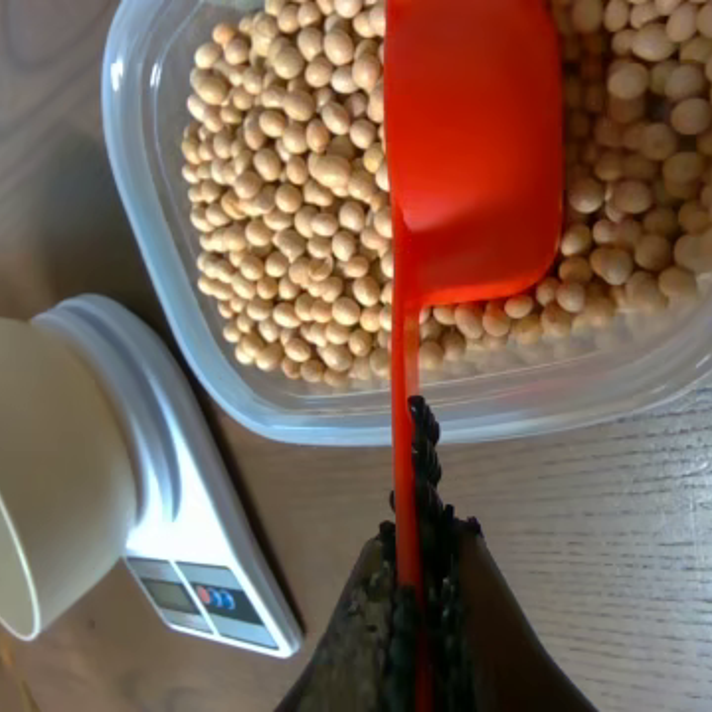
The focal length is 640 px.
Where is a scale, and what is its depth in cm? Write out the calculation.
Location: (194, 554)
Edge pixels: (79, 297), (235, 645)
Apparent size = sqrt((235 - 79)**2 + (645 - 297)**2) = 381 px
Physical size ~ 22.0 cm
Distance from the camera = focal length * physical size / apparent size = 640 * 22.0 / 381 = 37.0 cm
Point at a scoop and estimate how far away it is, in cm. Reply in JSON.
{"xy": [471, 50], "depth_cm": 10.7}
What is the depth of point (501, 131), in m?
0.108
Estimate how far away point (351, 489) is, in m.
0.279
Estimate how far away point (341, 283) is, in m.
0.152
